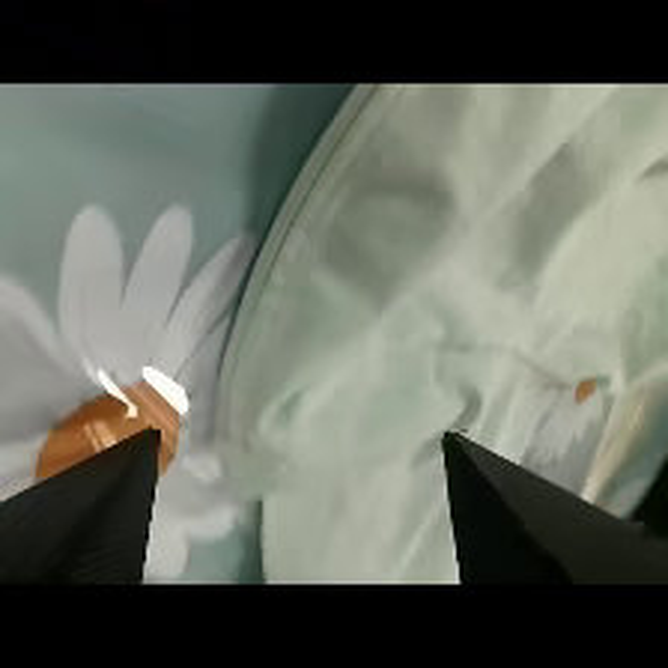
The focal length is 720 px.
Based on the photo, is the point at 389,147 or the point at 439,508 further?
the point at 439,508

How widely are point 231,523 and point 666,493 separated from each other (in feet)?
2.02

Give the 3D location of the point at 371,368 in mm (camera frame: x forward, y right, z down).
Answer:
(237, 20, 7)

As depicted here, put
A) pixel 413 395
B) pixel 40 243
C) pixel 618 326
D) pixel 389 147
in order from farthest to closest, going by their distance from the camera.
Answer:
pixel 618 326 > pixel 413 395 > pixel 389 147 > pixel 40 243

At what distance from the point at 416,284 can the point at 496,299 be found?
0.182 feet

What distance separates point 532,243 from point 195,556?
0.16 meters

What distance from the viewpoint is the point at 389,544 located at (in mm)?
318

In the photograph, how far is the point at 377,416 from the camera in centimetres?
25.4

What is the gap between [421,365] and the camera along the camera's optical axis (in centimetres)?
25.9

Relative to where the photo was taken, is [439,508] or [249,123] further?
[439,508]

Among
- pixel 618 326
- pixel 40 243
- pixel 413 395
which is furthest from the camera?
pixel 618 326

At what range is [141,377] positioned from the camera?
169 mm

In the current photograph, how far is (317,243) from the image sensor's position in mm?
188

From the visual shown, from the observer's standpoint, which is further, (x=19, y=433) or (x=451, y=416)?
(x=451, y=416)

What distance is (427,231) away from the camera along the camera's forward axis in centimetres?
21.9

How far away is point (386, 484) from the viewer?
285 mm

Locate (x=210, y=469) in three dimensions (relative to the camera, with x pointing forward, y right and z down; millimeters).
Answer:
(204, -29, 35)

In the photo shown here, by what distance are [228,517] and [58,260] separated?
111 mm

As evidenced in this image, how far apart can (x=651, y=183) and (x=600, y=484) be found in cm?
29.3

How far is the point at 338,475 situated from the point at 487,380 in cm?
8.4

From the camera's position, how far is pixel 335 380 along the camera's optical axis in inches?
8.88

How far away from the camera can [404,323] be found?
0.24 m

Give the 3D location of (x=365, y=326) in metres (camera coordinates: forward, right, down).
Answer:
(0.222, 0.017, -0.006)
